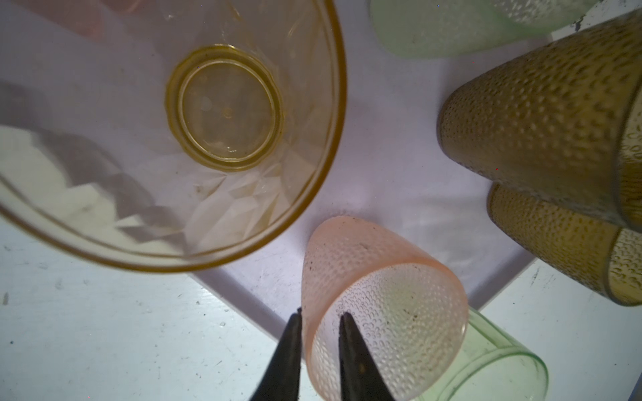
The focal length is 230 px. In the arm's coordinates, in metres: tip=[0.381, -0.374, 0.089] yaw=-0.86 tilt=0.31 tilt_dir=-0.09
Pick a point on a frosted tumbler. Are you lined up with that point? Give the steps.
Frosted tumbler: at (540, 124)
Spot straight below the gripper: (294, 245)
Offset right in the image ~ 0.090 m
Offset up in the image ~ 0.076 m
Image right, in the arm's axes = (cos(yaw), sin(yaw)) = (cos(-0.86), sin(-0.86)) = (0.652, -0.758)
Image up, in the arm's axes = (-sin(yaw), cos(yaw)) = (0.758, 0.652)
Move = offset right * image right + offset up * image up = 0.090 * (0.652, -0.758) + 0.076 * (0.758, 0.652) = (0.116, -0.019) m
New position = tip + move = (0.381, -0.374) + (0.116, -0.019) = (0.497, -0.393) m
Distance to move = sqrt(0.116**2 + (-0.019)**2) = 0.118 m
Lined up (within 0.02 m)? 0.118 >= 0.02, so no
